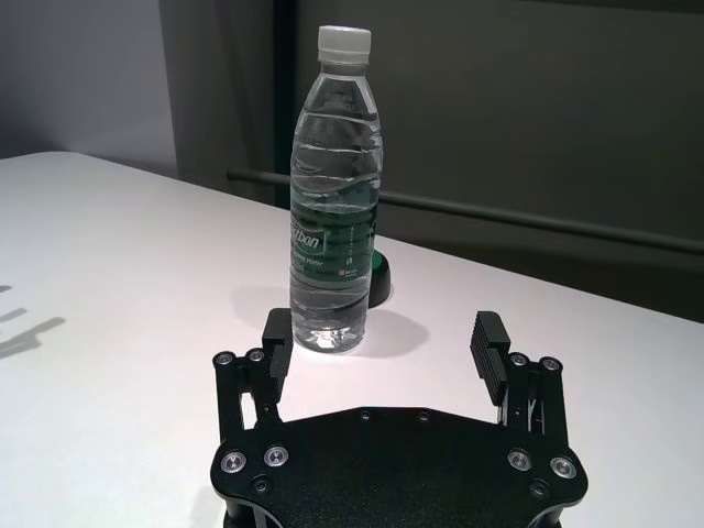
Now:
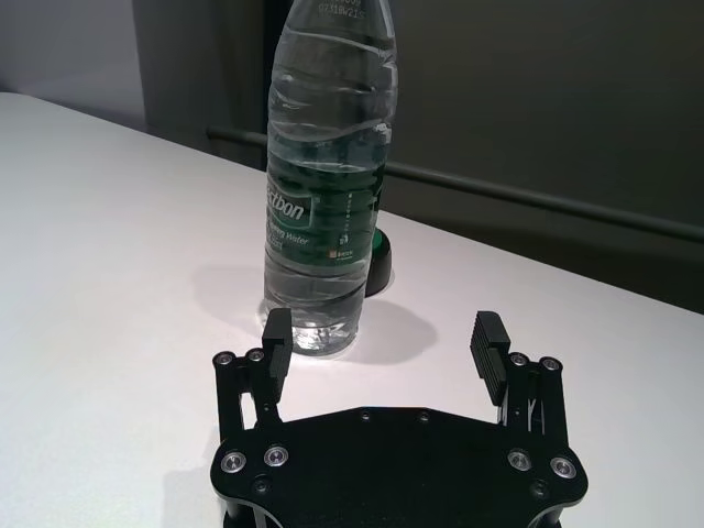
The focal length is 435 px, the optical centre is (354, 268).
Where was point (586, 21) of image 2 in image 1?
[560, 60]
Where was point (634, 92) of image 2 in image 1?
[608, 119]
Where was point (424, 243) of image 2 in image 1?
[420, 263]
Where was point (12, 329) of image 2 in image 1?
[96, 341]
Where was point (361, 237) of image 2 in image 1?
[362, 258]
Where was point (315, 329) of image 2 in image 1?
[329, 332]
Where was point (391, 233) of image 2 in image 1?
[389, 255]
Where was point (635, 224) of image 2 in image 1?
[616, 238]
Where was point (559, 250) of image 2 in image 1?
[554, 265]
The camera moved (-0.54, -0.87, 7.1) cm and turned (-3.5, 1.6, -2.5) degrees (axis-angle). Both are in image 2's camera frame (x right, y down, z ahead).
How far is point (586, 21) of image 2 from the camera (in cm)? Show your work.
In image 1: (560, 60)
Lens distortion: small
Without the rotation = (560, 60) rotated by (3.5, -1.6, 2.5) degrees = (561, 39)
Shift in x = 561 - 586 = -25 px
Pixels from centre = 561 - 354 = 207 px
Depth = (focal length × move right - pixels from centre × move ahead) / shift = (435 × (-0.54) - 207 × 7.1) / (-25) = (-234.9 - 1469.7) / (-25) = -1704.6 / (-25) = 68.2 cm
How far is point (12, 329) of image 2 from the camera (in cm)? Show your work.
In image 1: (96, 341)
Lens distortion: small
Without the rotation = (96, 341) rotated by (3.5, -1.6, 2.5) degrees = (79, 303)
Shift in x = 79 - 12 = 67 px
Pixels from centre = 79 - 354 = -275 px
Depth = (focal length × move right - pixels from centre × move ahead) / shift = (435 × (-0.54) - (-275) × 7.1) / 67 = (-234.9 - (-1952.5)) / 67 = 1717.6 / 67 = 25.6 cm
